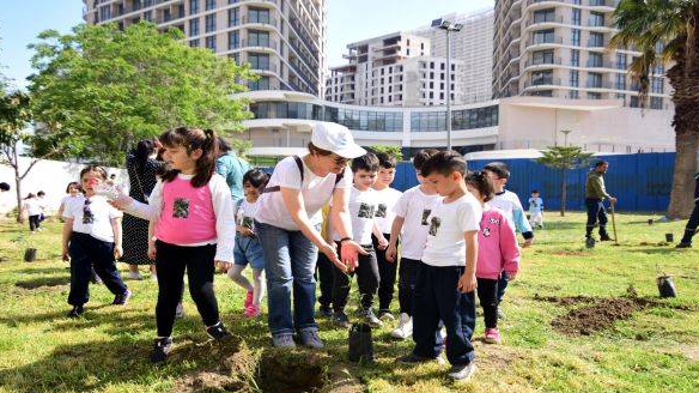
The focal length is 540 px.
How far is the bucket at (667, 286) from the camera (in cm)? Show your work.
Edges: (666, 274), (666, 298)
Real size ≈ 27.4 cm
Size in the image = 298 - 274 = 24 px
Depth = focal length · real size / size in the image = 540 · 27.4 / 24 = 616.5 cm
